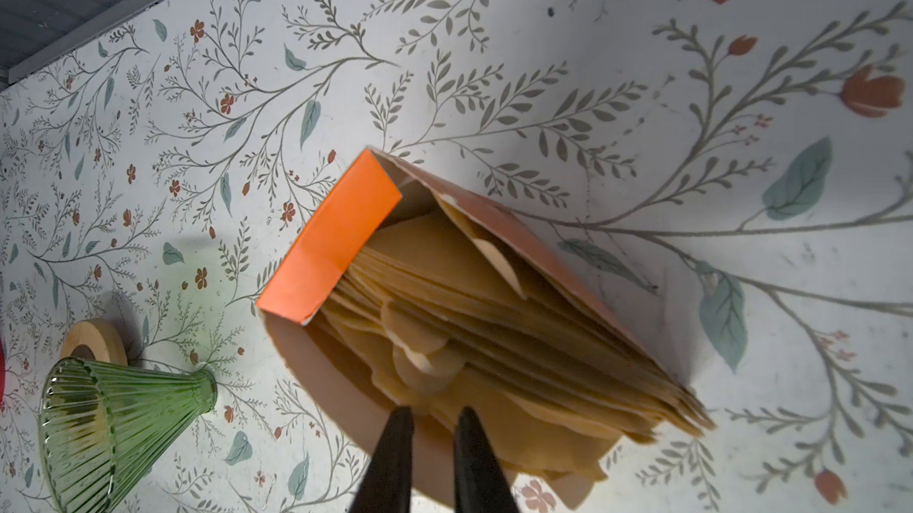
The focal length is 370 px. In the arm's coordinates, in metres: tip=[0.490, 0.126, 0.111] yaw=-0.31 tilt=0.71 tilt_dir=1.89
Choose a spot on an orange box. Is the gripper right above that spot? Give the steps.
Orange box: at (384, 190)
Going straight down, the gripper lands at: (520, 344)
Error right in the image ≈ -0.008 m
Error up in the image ≈ 0.056 m
Image right, in the arm's axes = (cos(yaw), sin(yaw)) = (cos(-0.31), sin(-0.31)) = (0.952, -0.305)
Image up, in the arm's axes = (-sin(yaw), cos(yaw)) = (0.305, 0.952)
Move = error right * image right + error up * image up = -0.008 * (0.952, -0.305) + 0.056 * (0.305, 0.952) = (0.009, 0.056) m
New position = tip + move = (0.490, 0.126) + (0.009, 0.056) = (0.499, 0.182) m
Distance to move = sqrt(0.009^2 + 0.056^2) = 0.057 m
Lined up (within 0.02 m)? 0.057 >= 0.02, so no
